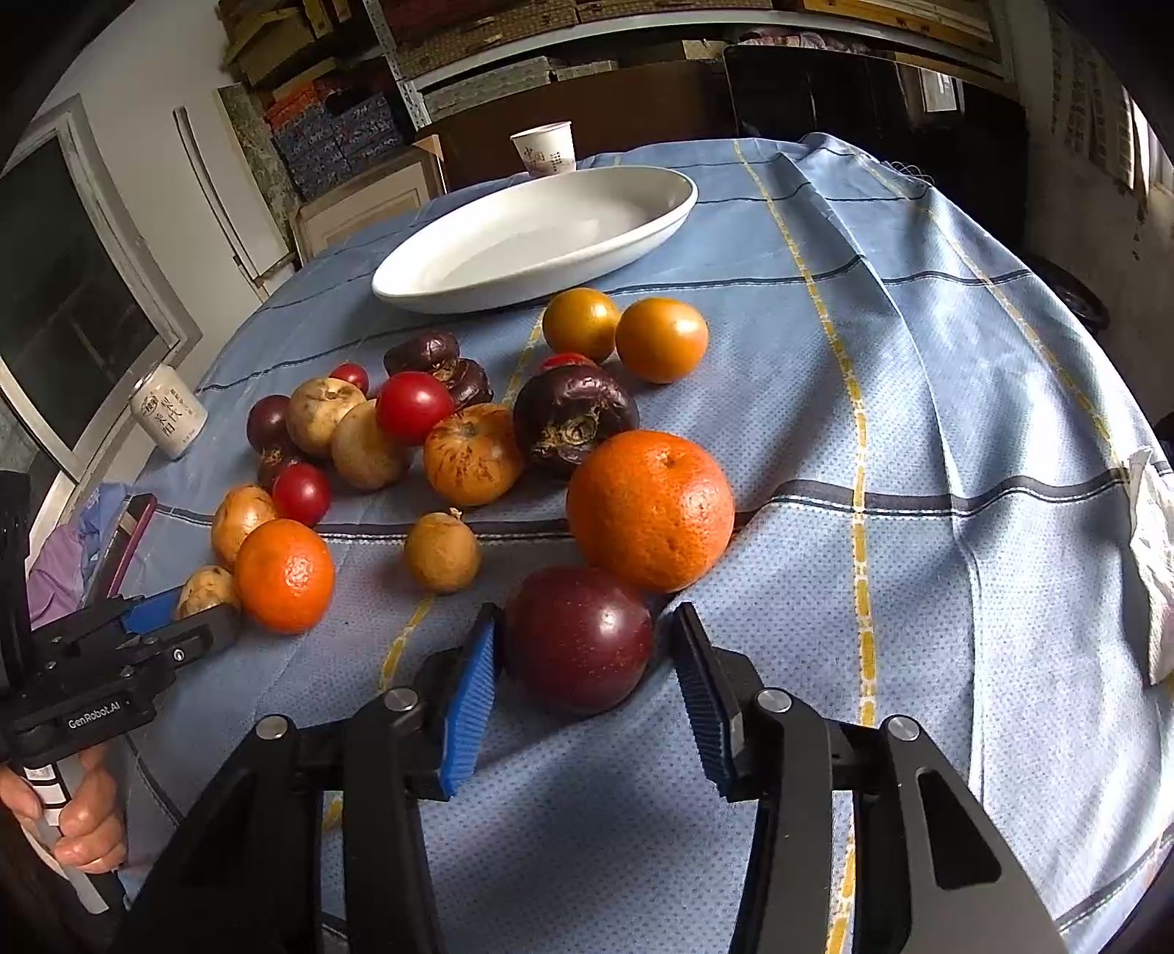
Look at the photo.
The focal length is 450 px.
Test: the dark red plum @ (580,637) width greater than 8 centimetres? No
